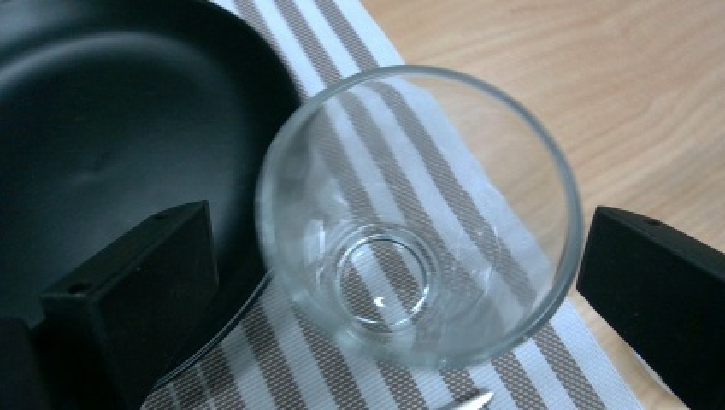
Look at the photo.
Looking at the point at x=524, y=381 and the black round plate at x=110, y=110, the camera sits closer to the point at x=524, y=381.
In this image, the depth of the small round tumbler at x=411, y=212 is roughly 7 in.
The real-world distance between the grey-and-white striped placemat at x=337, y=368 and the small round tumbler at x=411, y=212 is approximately 3 in.
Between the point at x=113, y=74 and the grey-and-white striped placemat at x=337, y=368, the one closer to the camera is the grey-and-white striped placemat at x=337, y=368.
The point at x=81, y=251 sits 7 in from the camera.
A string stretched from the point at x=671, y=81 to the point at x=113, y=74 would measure 13 in.
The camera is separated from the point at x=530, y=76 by 9 in.
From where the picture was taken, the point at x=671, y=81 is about 9 in away.
